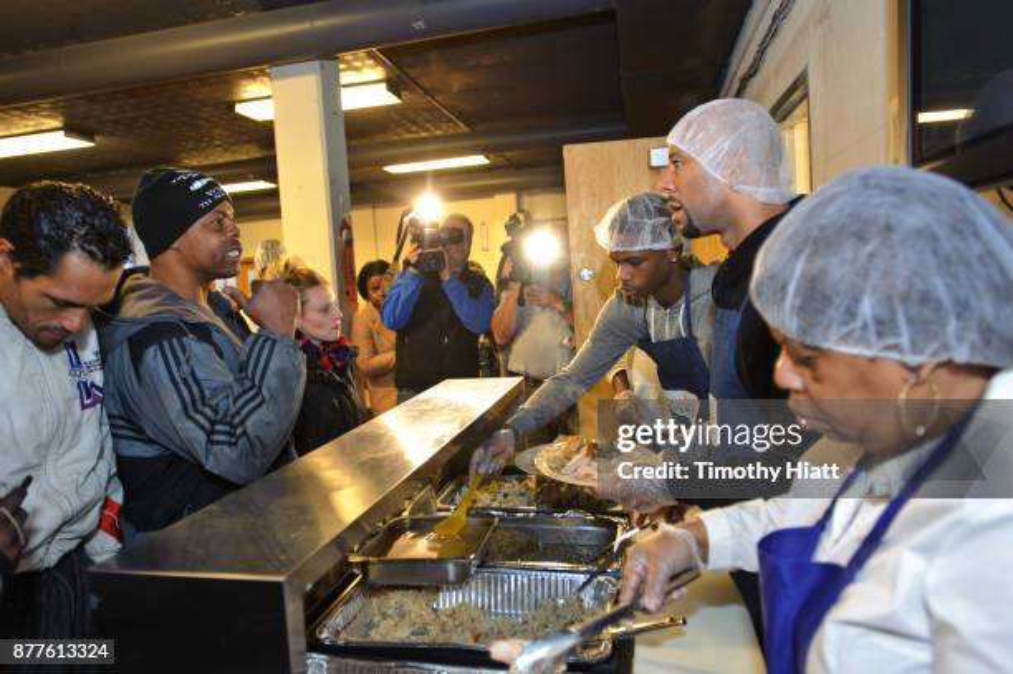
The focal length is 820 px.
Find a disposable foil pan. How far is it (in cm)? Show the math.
Position in the image: (482, 596)
Opposite edges: (316, 630), (614, 593)
Span in the image = sqrt((614 - 316)^2 + (630 - 593)^2) = 300 px
Physical span: about 55.2 cm
Depth = focal length * physical span / span in the image = 820 * 55.2 / 300 = 150.9 cm
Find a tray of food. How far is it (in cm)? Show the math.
Position in the image: (525, 497)
Opposite edges: (441, 492), (621, 510)
Span in the image = sqrt((621 - 441)^2 + (510 - 492)^2) = 181 px
Physical span: about 42.7 cm
Depth = focal length * physical span / span in the image = 820 * 42.7 / 181 = 193.4 cm
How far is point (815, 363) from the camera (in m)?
1.001
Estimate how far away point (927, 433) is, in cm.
96.0
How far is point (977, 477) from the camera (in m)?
0.925
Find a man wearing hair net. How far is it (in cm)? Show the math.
Position in the image: (737, 212)
Opposite edges: (727, 98), (757, 630)
Span in the image = sqrt((757 - 727)^2 + (630 - 98)^2) = 533 px
Physical span: about 107.9 cm
Depth = focal length * physical span / span in the image = 820 * 107.9 / 533 = 166.0 cm
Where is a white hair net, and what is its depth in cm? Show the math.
Position in the image: (737, 148)
Opposite edges: (689, 111), (793, 191)
Span in the image = sqrt((793 - 689)^2 + (191 - 111)^2) = 131 px
Physical span: about 26.6 cm
Depth = focal length * physical span / span in the image = 820 * 26.6 / 131 = 166.5 cm
